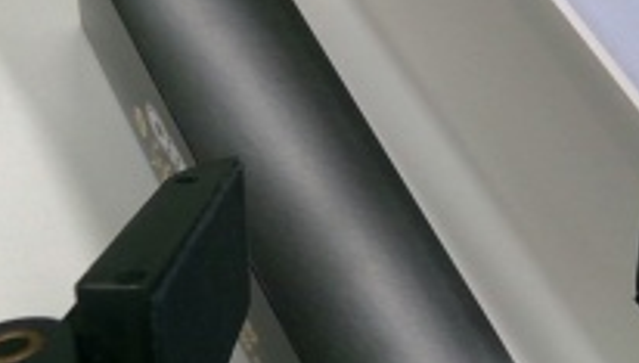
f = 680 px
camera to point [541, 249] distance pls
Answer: Point [541, 249] sits about 0.237 m away.
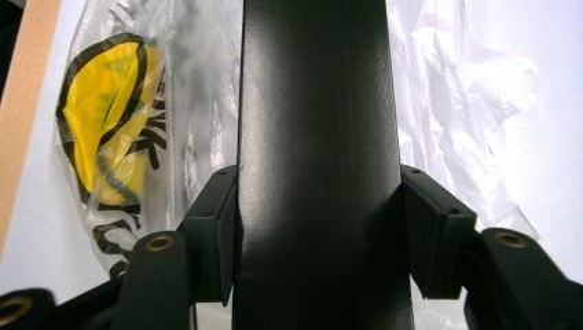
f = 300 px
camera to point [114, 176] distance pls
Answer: Point [114, 176] sits about 0.170 m away.
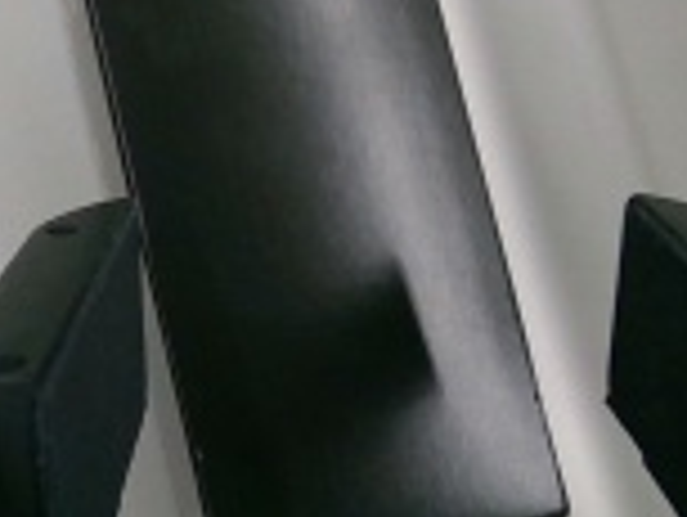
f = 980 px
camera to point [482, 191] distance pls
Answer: Point [482, 191] sits about 0.136 m away.
